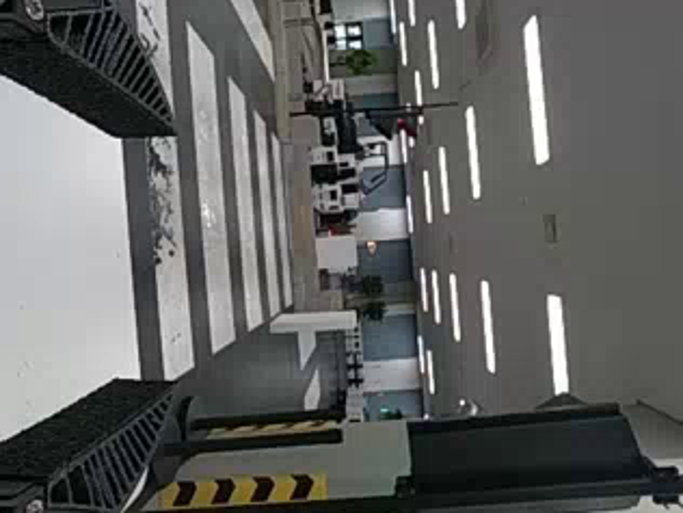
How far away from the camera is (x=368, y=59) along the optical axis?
36.662 feet

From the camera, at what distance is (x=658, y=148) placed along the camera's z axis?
8.245 feet

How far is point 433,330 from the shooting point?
10.904 metres

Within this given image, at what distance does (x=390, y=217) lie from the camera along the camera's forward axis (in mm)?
11605

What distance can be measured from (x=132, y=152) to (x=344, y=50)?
10091mm

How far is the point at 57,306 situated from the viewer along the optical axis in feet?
1.632

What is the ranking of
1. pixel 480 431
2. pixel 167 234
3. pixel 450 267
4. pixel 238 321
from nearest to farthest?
pixel 480 431 → pixel 167 234 → pixel 238 321 → pixel 450 267

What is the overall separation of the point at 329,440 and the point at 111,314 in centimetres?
181.2

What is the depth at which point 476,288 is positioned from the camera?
6.960m

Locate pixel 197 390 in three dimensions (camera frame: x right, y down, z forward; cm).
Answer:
(-86.0, 80.4, 281.2)

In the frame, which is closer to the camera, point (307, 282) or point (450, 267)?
point (307, 282)

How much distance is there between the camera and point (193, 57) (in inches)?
127.58

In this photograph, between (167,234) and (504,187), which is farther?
(504,187)

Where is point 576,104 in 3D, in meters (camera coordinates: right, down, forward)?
(1.721, -1.112, 3.413)

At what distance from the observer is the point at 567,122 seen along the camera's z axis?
356.6cm

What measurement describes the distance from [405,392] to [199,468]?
9.738 m

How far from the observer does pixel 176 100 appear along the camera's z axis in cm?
284.6

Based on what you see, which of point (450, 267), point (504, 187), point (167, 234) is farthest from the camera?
point (450, 267)

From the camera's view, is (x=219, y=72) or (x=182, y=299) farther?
(x=219, y=72)

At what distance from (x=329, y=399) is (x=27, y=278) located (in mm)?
10308

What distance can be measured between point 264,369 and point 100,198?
4164 millimetres

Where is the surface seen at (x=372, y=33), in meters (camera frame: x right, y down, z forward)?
(0.748, -5.315, 11.143)

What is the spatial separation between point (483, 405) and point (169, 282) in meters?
5.861
